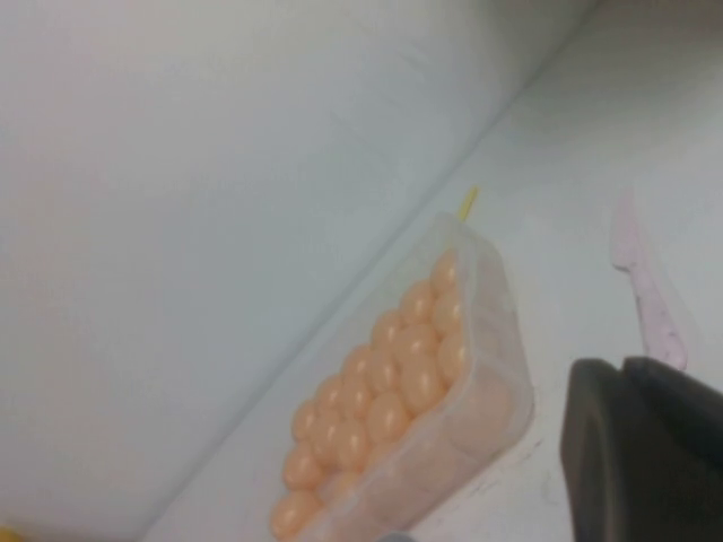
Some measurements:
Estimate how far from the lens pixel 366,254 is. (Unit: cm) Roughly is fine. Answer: 84
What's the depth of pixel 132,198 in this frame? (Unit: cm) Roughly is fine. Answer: 78
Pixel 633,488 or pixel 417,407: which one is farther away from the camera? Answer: pixel 417,407
